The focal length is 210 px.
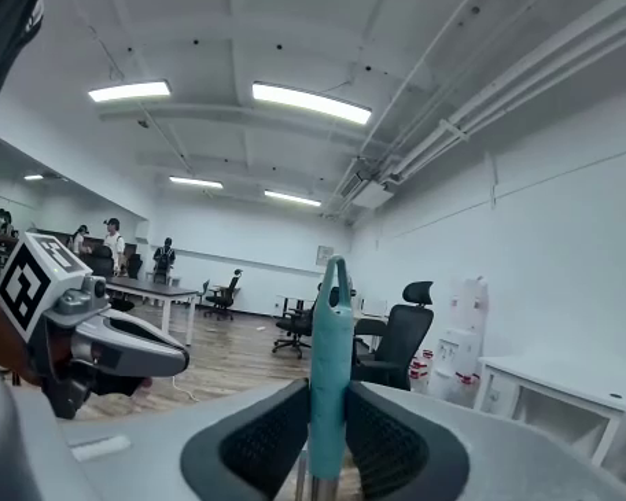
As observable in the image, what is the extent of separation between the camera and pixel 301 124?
3028 mm

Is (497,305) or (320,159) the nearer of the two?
(497,305)

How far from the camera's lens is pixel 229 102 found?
2.791 metres

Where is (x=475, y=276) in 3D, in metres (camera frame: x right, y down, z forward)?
(1.567, 0.207, 1.667)

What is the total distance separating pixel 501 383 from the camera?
3.468 feet

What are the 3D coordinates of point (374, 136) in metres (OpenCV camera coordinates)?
(0.894, -1.753, 2.960)

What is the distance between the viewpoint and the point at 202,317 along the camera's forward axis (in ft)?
13.514

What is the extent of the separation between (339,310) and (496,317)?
2.037 m

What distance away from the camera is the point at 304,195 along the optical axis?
486.2 centimetres

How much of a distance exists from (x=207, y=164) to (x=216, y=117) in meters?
1.729

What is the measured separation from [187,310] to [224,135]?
3825 millimetres

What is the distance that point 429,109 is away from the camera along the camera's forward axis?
199.0cm

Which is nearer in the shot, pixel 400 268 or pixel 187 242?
pixel 400 268

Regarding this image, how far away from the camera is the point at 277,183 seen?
450.3 cm

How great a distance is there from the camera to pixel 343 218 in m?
5.747

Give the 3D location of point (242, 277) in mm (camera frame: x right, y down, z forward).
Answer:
(-1849, 685, 5276)

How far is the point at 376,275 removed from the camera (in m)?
3.805

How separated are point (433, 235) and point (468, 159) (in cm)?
101.8

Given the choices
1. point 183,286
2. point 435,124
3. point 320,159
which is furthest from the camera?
point 183,286

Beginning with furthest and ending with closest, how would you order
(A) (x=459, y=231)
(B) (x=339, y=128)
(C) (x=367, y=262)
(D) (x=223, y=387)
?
(C) (x=367, y=262)
(B) (x=339, y=128)
(A) (x=459, y=231)
(D) (x=223, y=387)

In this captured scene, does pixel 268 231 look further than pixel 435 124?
Yes

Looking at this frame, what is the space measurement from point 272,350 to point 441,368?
7.375 feet

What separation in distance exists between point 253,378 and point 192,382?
0.609 m
